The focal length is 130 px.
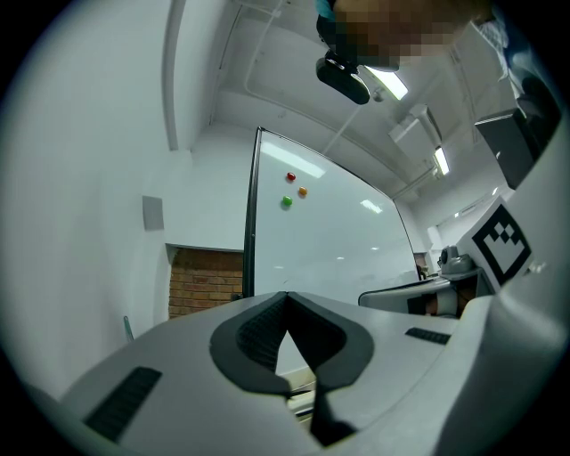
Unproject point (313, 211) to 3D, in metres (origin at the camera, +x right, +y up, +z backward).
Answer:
(0.082, 0.047, -0.387)

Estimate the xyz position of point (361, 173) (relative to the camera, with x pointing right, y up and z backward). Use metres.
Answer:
(1.536, 1.101, -2.401)

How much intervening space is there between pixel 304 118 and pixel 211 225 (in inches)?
69.15

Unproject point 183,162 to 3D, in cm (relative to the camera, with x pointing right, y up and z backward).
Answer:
(-80.1, 51.1, -84.4)

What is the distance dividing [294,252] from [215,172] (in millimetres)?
1179

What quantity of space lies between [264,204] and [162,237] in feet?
2.824

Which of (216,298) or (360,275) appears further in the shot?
(216,298)

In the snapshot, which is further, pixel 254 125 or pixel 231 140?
pixel 254 125

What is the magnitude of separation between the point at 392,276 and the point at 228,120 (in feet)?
7.451

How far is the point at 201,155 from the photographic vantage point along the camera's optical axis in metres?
1.102

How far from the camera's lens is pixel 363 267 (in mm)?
406

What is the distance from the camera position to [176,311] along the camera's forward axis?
27.09 inches

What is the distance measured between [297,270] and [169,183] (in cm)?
101.6

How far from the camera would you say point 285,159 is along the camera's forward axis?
43.2cm

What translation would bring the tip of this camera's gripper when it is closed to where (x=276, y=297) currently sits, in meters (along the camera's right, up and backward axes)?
(-0.015, -0.002, 0.011)

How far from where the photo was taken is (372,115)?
1.460 m

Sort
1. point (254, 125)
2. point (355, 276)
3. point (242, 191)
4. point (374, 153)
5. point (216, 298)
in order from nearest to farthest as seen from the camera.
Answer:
point (355, 276) < point (216, 298) < point (242, 191) < point (254, 125) < point (374, 153)

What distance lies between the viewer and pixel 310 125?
1587 millimetres

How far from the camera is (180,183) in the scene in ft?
2.938

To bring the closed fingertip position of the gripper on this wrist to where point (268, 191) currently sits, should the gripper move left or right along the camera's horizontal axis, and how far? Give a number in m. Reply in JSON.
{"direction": "left", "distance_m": 0.051}

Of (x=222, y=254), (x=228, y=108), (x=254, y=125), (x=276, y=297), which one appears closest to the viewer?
(x=276, y=297)

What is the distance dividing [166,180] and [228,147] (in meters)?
0.819

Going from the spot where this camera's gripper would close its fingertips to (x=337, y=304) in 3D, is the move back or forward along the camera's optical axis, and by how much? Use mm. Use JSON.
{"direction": "back", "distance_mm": 31}

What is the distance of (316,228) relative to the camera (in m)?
0.366

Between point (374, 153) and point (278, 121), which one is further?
point (374, 153)

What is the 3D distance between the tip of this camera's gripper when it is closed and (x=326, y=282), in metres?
0.236

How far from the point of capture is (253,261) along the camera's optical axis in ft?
0.813
